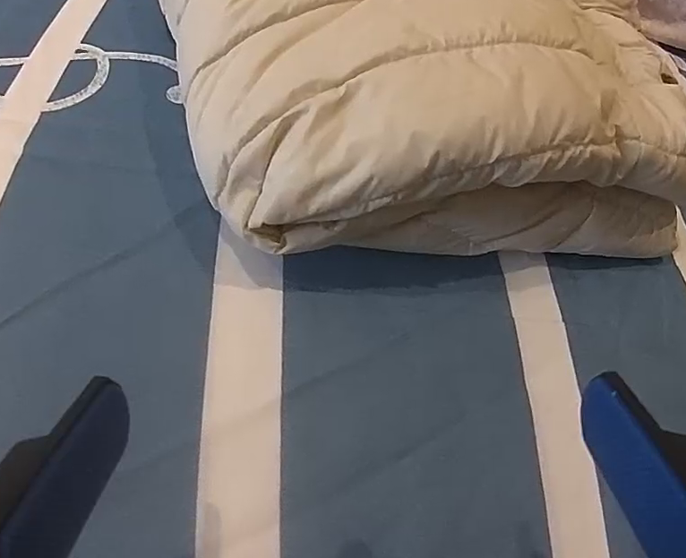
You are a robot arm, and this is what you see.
(1) Looking at this photo, what's the depth of the point at [9, 521]?
Solution: 65 mm
(2) Give me the direct distance from the point at [470, 253] to the point at [21, 84].
Solution: 262 mm
(3) What's the distance to the point at [21, 84] from the camera position?
Solution: 261 mm
(4) I'd like the distance from the camera to the point at [469, 341].
Solution: 237 mm
(5) So how far is the point at [515, 193] from the point at [9, 521]?
Solution: 219 mm
(6) The point at [427, 546] vs the point at [47, 60], which is nearer the lens?
Solution: the point at [427, 546]
